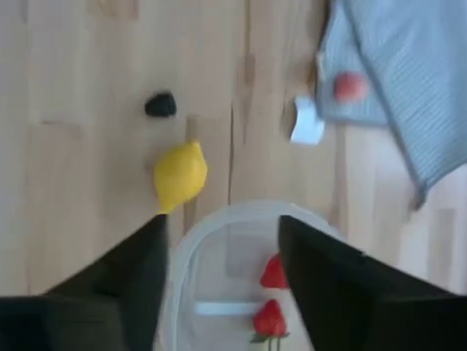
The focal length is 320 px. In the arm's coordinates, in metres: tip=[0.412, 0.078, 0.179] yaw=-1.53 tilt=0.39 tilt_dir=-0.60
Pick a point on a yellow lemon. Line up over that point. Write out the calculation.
Yellow lemon: at (180, 171)
Where the gripper would land: (169, 187)
Error right in the image ~ 0.009 m
Error up in the image ~ 0.014 m
Image right, in the arm's axes = (cos(yaw), sin(yaw)) = (cos(-1.53), sin(-1.53)) = (0.041, -0.999)
Image up, in the arm's axes = (-sin(yaw), cos(yaw)) = (0.999, 0.041)
Move = error right * image right + error up * image up = 0.009 * (0.041, -0.999) + 0.014 * (0.999, 0.041) = (0.014, -0.008) m
Target = tip + move = (0.412, 0.078) + (0.014, -0.008) = (0.426, 0.070) m
Distance to move = sqrt(0.014**2 + (-0.008)**2) = 0.016 m
Lined up already (within 0.02 m)? 0.016 < 0.02, so yes
